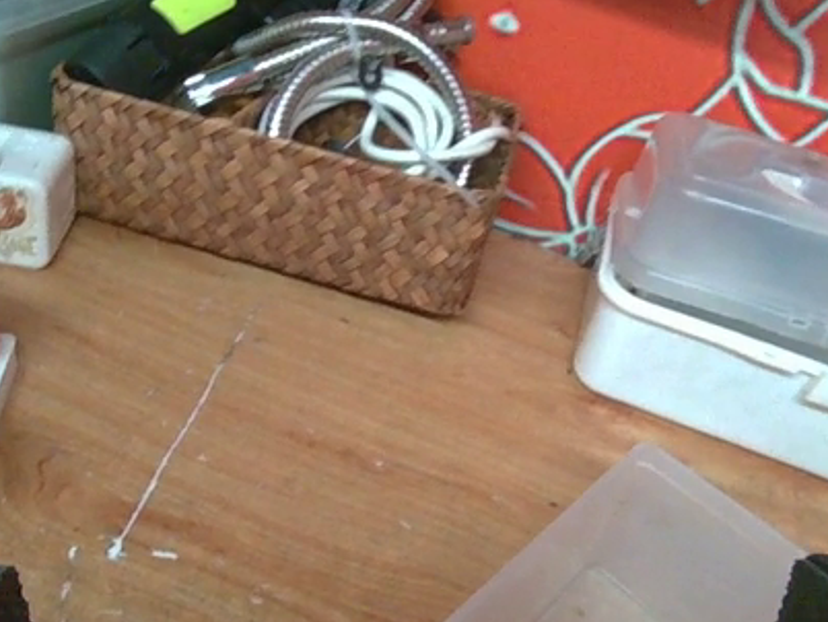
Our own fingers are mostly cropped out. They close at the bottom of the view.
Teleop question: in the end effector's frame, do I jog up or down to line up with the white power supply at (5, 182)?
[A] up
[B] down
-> B
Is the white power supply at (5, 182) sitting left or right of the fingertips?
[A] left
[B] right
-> A
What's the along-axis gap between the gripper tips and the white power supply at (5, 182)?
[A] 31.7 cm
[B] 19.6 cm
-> A
